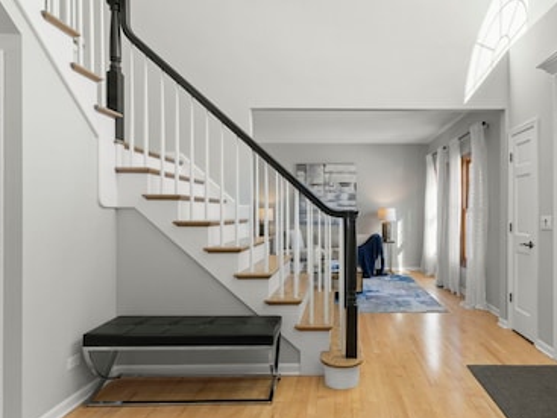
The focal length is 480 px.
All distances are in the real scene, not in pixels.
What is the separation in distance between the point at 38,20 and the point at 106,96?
3.05ft

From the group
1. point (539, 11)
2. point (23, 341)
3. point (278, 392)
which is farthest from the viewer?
point (539, 11)

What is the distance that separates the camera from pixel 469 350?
3931 mm

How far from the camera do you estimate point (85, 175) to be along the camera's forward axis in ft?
10.4

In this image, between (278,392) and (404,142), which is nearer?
(278,392)

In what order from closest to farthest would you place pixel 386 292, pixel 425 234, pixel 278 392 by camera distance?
pixel 278 392 < pixel 386 292 < pixel 425 234

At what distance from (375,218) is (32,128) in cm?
764

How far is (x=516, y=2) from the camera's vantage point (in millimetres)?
4591

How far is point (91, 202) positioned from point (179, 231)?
22.8 inches

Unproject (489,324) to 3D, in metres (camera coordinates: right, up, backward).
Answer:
(2.27, -1.24, -4.82)

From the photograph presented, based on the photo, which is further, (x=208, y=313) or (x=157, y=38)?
(x=157, y=38)

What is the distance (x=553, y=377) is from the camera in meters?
3.19

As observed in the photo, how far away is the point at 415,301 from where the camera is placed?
6.12 m

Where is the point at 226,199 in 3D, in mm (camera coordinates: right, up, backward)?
(-458, 83, -4559)

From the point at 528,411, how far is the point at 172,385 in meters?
2.33

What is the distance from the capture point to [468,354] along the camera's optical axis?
12.5 feet

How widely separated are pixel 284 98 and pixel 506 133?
7.78ft

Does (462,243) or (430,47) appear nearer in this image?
(430,47)

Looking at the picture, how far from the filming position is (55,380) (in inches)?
113

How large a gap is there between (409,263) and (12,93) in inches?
324

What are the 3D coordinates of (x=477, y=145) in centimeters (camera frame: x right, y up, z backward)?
(250, 80, -568)

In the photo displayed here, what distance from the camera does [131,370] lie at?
355cm

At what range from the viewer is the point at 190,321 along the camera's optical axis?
3.24 m
